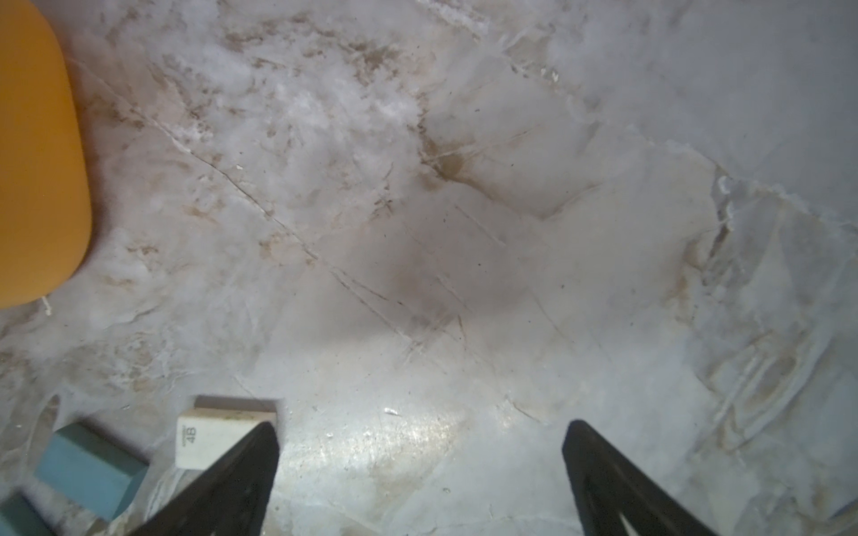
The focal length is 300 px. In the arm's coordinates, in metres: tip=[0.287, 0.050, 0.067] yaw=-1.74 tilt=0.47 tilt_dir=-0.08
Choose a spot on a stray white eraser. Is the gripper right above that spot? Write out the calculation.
Stray white eraser: at (210, 430)
Spot straight below the gripper: (429, 377)
Offset right in the image ≈ -0.104 m
Offset up in the image ≈ -0.023 m
Image right, in the arm's axes = (cos(yaw), sin(yaw)) = (cos(-1.74), sin(-1.74)) = (-0.168, -0.986)
Image up, in the arm's axes = (-sin(yaw), cos(yaw)) = (0.986, -0.168)
Move = offset right × image right + offset up × image up = -0.104 × (-0.168, -0.986) + (-0.023) × (0.986, -0.168) = (-0.005, 0.106) m
Target = tip + move = (0.287, 0.050) + (-0.005, 0.106) = (0.282, 0.156) m
Length of the move = √((-0.005)² + 0.106²) = 0.106 m
Lined up (within 0.02 m)? 0.106 ≥ 0.02, so no
